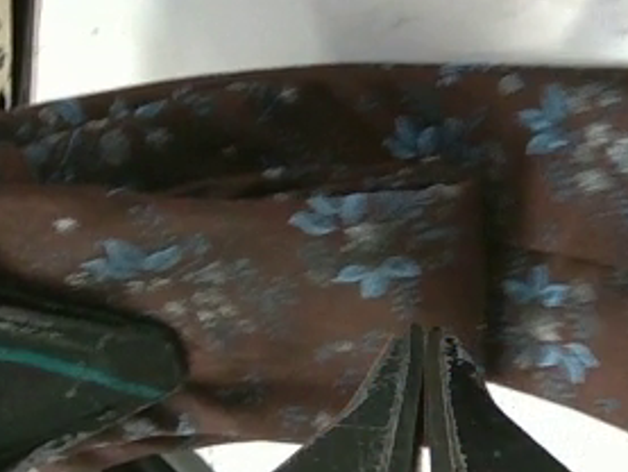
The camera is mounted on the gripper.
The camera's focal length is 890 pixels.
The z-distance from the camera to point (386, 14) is 7.1 inches.
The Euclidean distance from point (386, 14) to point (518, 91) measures 1.5 inches.
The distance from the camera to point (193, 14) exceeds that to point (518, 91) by 2.6 inches.
